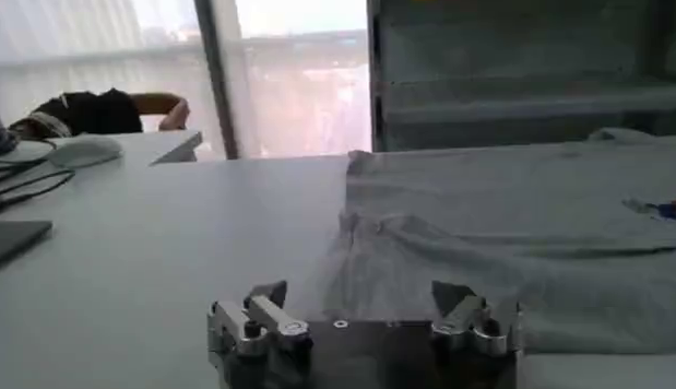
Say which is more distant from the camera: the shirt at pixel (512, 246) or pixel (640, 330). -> the shirt at pixel (512, 246)
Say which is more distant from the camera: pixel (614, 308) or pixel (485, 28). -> pixel (485, 28)
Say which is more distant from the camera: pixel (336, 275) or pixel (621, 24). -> pixel (621, 24)
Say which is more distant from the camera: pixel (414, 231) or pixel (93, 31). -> pixel (93, 31)
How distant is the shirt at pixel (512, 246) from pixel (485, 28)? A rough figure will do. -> roughly 121 centimetres
